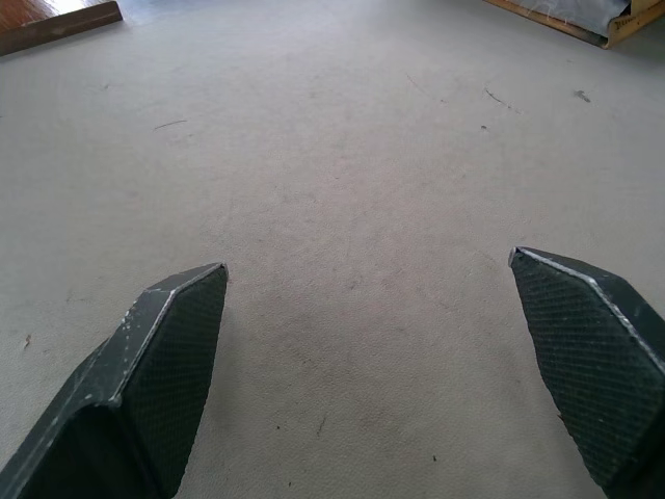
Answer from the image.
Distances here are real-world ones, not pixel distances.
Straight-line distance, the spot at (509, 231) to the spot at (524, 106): 7.2 centimeters.
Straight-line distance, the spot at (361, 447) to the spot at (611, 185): 12.1 centimeters.
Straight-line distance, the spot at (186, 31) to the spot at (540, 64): 16.6 centimeters.
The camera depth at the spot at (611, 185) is 13.6 centimeters.
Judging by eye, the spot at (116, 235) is 11.7 centimeters from the camera.
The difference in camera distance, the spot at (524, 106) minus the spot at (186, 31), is -2.8 centimeters.
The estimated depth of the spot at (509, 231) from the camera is 12.2 centimeters.
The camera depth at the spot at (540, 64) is 18.4 centimeters.
